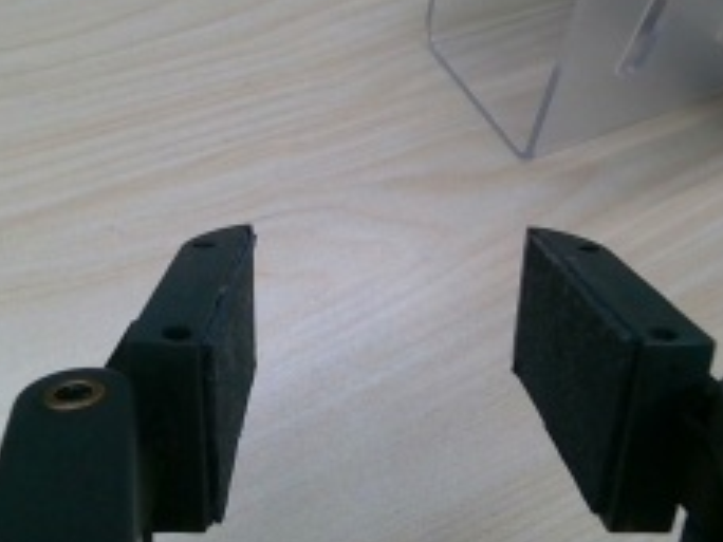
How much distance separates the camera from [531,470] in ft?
0.544

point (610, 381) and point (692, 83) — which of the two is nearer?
point (610, 381)

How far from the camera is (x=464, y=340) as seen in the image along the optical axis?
185mm

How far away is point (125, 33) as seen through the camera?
250mm

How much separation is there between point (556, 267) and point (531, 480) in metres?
0.083

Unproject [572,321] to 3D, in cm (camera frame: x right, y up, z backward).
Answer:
(2.9, -0.7, -9.4)

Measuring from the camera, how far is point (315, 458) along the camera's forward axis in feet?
0.540

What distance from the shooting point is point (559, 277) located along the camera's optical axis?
0.324 ft

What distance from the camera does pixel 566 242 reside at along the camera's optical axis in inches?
4.22

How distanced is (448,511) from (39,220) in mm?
141

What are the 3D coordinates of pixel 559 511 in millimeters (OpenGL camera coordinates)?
(46, -56, -160)

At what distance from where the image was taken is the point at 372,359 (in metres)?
0.180

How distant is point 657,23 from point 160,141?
15.2cm

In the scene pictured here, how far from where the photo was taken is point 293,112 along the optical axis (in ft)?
0.755

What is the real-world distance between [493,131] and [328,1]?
8.8 centimetres

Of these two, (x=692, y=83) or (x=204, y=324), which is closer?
(x=204, y=324)

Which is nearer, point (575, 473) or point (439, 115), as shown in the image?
point (575, 473)

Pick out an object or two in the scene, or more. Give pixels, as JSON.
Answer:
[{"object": "clear stand", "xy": [559, 49]}]
